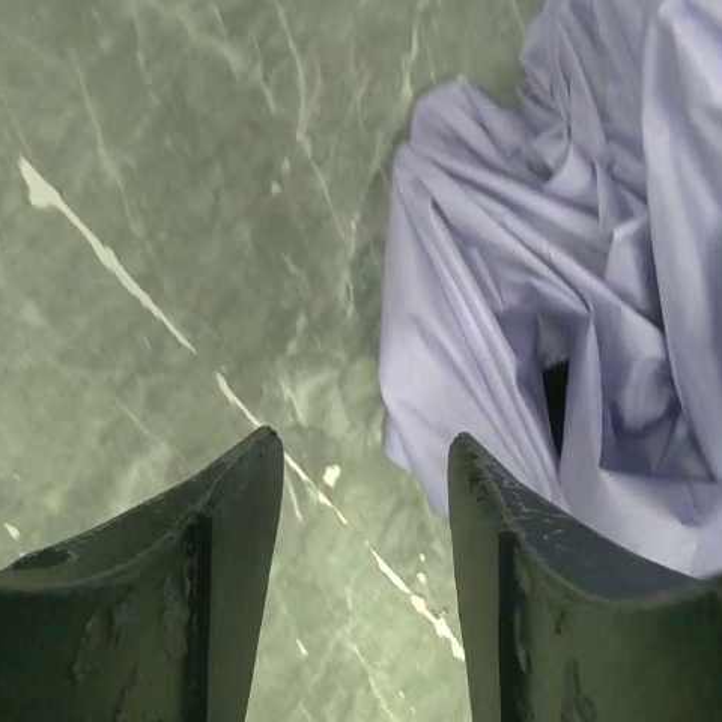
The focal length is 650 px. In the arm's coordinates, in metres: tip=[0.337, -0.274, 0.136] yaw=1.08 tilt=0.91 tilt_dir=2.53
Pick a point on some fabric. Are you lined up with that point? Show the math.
Fabric: pixel (658, 301)
Where the gripper would land, going straight down: (332, 409)
Offset right in the picture ~ 0.101 m
Offset up in the picture ~ 0.039 m
Picture right, in the arm's axes = (cos(yaw), sin(yaw)) = (cos(1.08), sin(1.08)) = (0.471, 0.882)
Picture up, in the arm's axes = (-sin(yaw), cos(yaw)) = (-0.882, 0.471)
Move = offset right * picture right + offset up * picture up = 0.101 * (0.471, 0.882) + 0.039 * (-0.882, 0.471) = (0.013, 0.107) m
New position = tip + move = (0.337, -0.274) + (0.013, 0.107) = (0.350, -0.167) m
Length of the move = sqrt(0.013**2 + 0.107**2) = 0.108 m
Lined up (within 0.02 m)? 0.108 >= 0.02, so no
